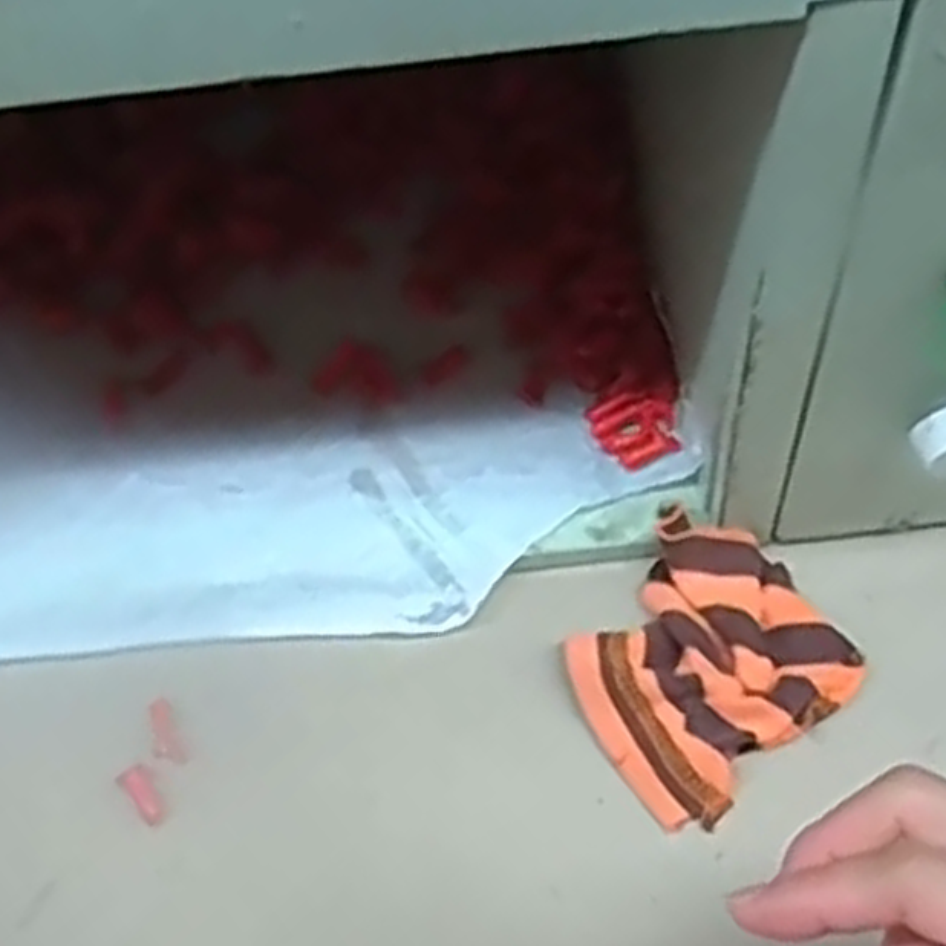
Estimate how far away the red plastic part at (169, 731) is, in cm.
41.7
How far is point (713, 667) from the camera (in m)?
0.404
